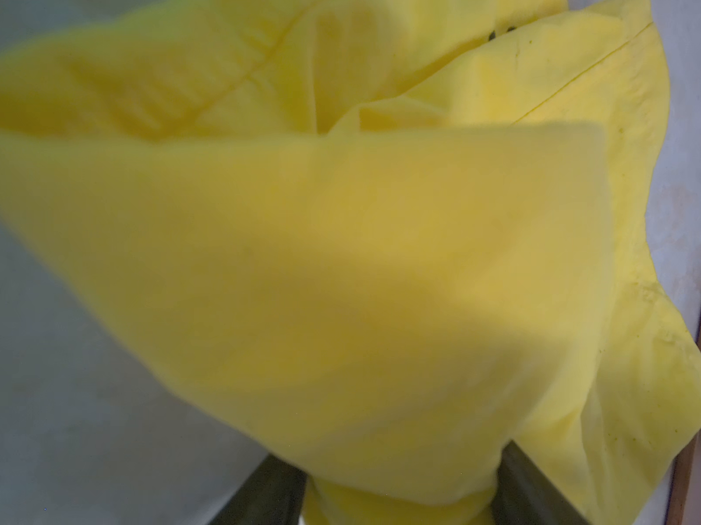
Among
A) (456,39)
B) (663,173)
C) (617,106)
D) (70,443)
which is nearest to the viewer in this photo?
(70,443)

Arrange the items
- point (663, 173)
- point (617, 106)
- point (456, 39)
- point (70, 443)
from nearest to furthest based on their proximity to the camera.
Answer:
1. point (70, 443)
2. point (456, 39)
3. point (617, 106)
4. point (663, 173)

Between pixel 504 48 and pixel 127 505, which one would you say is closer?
pixel 127 505

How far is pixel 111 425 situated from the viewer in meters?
0.079

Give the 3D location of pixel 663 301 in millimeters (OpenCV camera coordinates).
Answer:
(213, 25, 178)

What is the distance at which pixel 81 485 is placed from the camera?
0.077m

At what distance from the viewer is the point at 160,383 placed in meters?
0.084

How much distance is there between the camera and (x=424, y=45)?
4.08 inches

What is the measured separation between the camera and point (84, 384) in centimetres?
7.7

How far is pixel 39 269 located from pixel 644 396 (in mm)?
279

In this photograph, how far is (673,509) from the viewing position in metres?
0.294

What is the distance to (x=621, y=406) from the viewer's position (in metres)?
0.162

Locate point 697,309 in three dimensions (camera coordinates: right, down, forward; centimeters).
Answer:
(40.1, 5.0, 29.8)

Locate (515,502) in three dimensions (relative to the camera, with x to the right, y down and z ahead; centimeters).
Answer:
(4.1, 5.6, 6.9)

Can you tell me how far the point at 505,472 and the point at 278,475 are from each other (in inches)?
2.35

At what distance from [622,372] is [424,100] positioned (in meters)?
0.194

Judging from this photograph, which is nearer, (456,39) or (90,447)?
(90,447)

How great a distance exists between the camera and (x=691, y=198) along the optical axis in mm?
260

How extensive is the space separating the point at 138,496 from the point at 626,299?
0.255 meters

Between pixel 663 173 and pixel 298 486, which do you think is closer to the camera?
pixel 298 486

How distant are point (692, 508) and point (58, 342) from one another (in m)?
0.584

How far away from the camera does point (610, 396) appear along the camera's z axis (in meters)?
0.162
